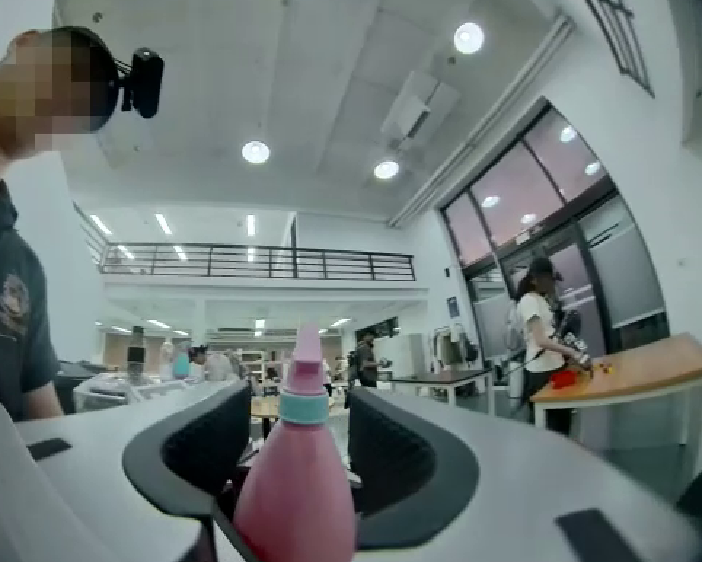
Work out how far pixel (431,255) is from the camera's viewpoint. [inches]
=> Close to 192.4 in.
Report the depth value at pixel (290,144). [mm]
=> The depth is 4066 mm.
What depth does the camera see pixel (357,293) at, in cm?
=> About 432.0 cm.
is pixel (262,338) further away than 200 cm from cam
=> Yes.
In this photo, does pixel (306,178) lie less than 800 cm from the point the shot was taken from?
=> Yes.
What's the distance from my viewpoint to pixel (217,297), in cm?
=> The camera is 326.5 cm from pixel (217,297).
